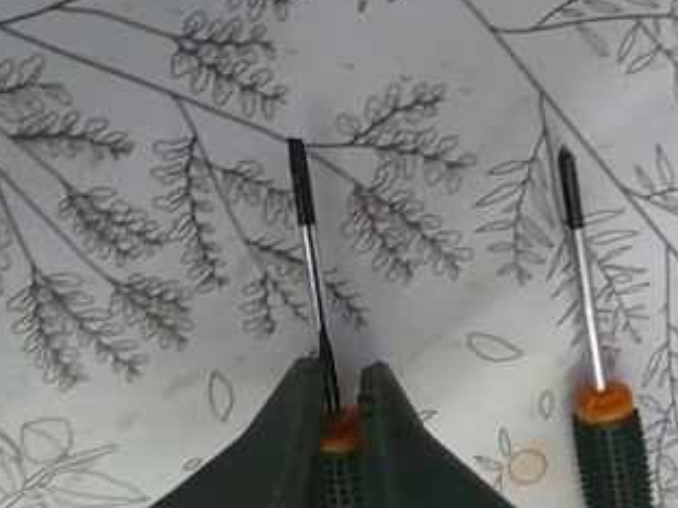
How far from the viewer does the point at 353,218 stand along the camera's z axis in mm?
141

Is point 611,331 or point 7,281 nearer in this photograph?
point 7,281

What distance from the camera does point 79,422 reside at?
14.6 cm

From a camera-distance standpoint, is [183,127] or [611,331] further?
[611,331]

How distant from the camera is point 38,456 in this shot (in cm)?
14.6

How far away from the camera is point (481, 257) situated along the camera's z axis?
148mm

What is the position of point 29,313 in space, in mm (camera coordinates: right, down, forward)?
(-50, 10, 137)

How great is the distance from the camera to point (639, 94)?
0.466 feet

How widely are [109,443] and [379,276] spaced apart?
0.182 feet

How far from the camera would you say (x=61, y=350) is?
14.0 centimetres

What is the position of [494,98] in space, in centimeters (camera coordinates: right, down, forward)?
(2.5, -2.5, 13.8)

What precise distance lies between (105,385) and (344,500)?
0.153ft

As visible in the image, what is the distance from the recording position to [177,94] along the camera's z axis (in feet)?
0.424

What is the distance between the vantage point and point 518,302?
0.500ft

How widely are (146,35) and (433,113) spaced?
0.046 meters

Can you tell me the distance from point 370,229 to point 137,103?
0.042 meters

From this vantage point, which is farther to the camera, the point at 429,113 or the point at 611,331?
the point at 611,331

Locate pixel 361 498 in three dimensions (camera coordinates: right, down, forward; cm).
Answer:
(0.4, 4.4, 15.0)

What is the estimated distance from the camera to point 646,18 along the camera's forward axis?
13.8 centimetres

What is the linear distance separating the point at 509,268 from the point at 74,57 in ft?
0.261
